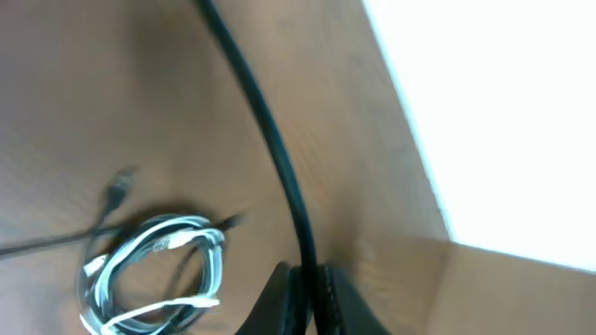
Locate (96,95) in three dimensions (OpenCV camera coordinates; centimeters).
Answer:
(-16.4, -5.9, 24.0)

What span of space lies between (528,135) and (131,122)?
64.7 centimetres

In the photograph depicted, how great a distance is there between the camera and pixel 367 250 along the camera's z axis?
60.3cm

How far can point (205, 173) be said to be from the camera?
320mm

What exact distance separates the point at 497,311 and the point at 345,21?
0.832 meters

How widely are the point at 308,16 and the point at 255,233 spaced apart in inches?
11.69

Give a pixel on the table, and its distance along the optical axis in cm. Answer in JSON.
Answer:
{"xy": [93, 75], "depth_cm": 23.7}

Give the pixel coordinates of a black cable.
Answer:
(270, 140)

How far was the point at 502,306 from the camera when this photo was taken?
80.2cm

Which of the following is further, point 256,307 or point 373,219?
point 373,219

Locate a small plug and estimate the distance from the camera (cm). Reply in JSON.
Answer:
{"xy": [117, 190], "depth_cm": 26.0}

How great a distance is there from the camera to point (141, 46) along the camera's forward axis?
0.855ft

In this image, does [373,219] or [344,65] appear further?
[373,219]

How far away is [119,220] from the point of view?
0.864 ft

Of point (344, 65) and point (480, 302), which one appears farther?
point (480, 302)

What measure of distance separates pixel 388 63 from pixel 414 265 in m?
0.536

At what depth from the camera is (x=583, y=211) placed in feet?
2.097

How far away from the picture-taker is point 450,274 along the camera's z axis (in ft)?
3.040

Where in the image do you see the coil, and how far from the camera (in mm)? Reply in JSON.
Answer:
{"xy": [153, 270], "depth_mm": 291}

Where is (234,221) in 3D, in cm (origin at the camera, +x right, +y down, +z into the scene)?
(-7.8, 6.3, 35.5)

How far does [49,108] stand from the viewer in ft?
0.722
